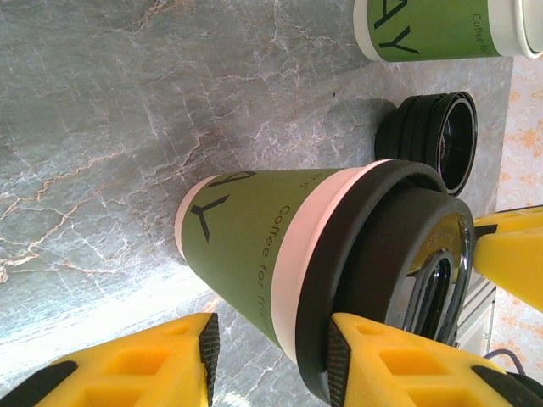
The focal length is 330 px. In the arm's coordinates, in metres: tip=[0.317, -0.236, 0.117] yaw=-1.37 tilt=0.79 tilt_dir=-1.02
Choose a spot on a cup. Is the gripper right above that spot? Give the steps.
Cup: at (277, 241)
Spot straight below the gripper: (132, 243)
Error right in the picture ≈ 0.013 m
Error up in the picture ≈ 0.020 m
Picture right, in the arm's axes = (cos(yaw), sin(yaw)) = (cos(-1.37), sin(-1.37)) = (0.199, -0.980)
Picture up, in the arm's axes = (-sin(yaw), cos(yaw)) = (0.980, 0.199)
Move = error right × picture right + error up × picture up = 0.013 × (0.199, -0.980) + 0.020 × (0.980, 0.199) = (0.022, -0.009) m
New position = tip + move = (0.317, -0.236) + (0.022, -0.009) = (0.339, -0.245) m
Distance to move = √(0.022² + (-0.009)²) = 0.024 m
Lined up (within 0.02 m)? 0.024 ≥ 0.02, so no
